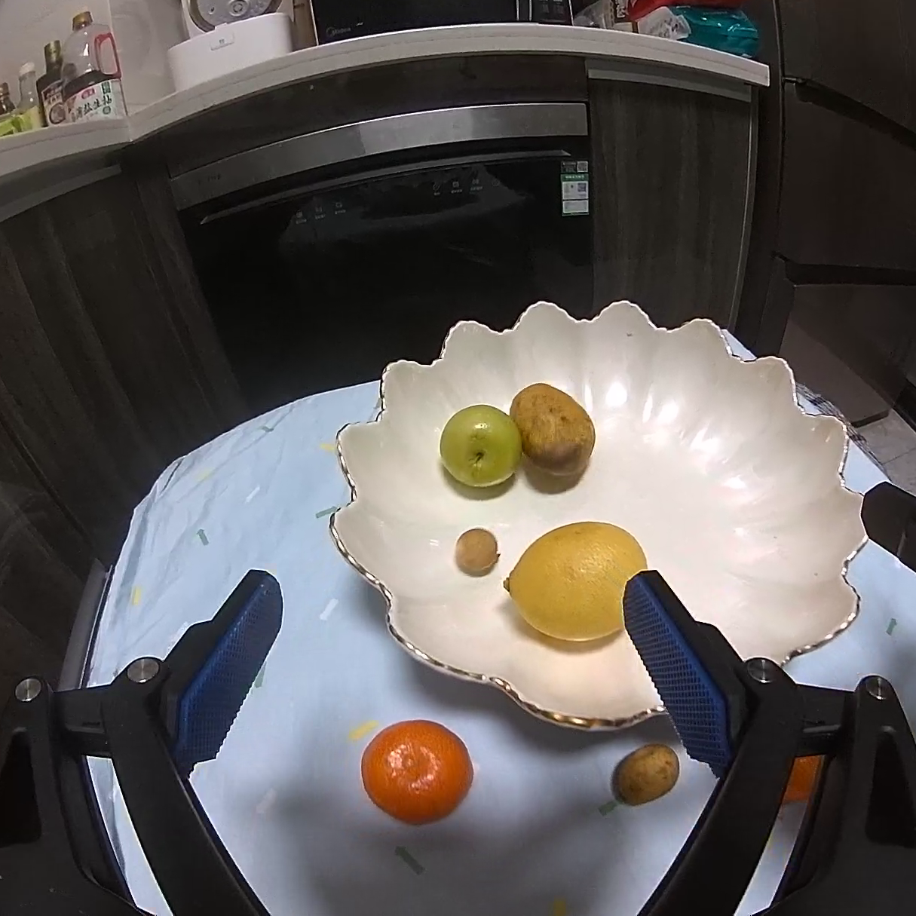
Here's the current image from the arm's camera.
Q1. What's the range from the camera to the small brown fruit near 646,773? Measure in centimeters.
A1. 13.9 centimeters.

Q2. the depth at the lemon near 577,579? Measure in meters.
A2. 0.177 meters.

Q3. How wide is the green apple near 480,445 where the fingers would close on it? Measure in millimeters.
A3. 48 millimeters.

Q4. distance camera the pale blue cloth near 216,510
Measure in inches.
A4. 11.7 inches.

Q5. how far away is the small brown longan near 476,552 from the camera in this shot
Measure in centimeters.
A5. 23.5 centimeters.

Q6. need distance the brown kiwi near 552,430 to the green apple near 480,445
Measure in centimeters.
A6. 4.5 centimeters.

